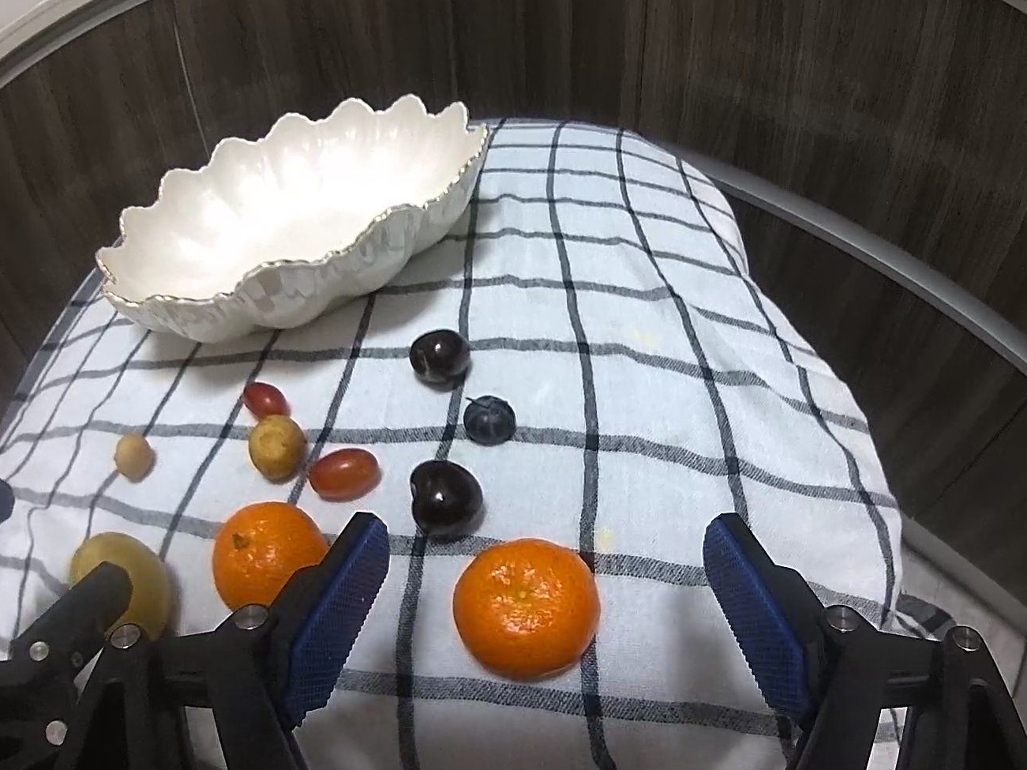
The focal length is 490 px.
Q1. Suppose the gripper picks items starting from the bottom of the frame and working up. Which of the blue berry or the orange near (526, 609) does it pick first?
A1. the orange

Q2. In 'the blue berry is ___ the camera than the orange near (526, 609)', which phrase, closer to or farther from, would make the sentence wrong?
A2. closer to

